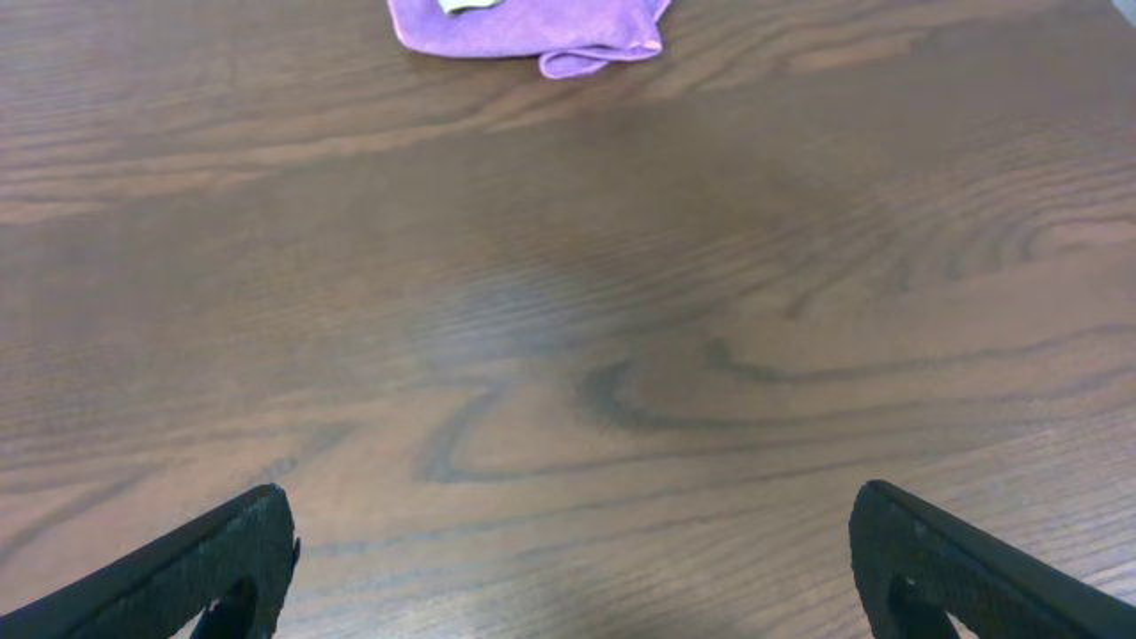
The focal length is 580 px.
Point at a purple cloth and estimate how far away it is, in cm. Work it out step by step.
Position in the image: (581, 34)
Edge pixels: (400, 39), (661, 39)
Size in pixels = 661 - 400 = 261 px
Real size ≈ 18.2 cm
Depth = focal length · real size / size in pixels = 580 · 18.2 / 261 = 40.4 cm
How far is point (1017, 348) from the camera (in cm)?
33.7
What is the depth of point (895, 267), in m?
0.355
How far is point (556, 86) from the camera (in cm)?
40.7
